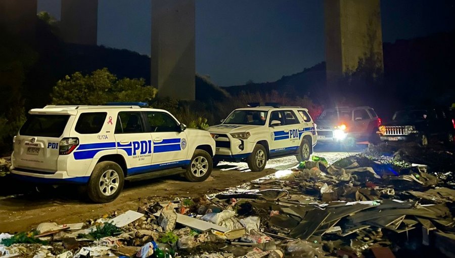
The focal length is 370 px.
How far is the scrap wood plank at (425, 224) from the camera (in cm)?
518.0
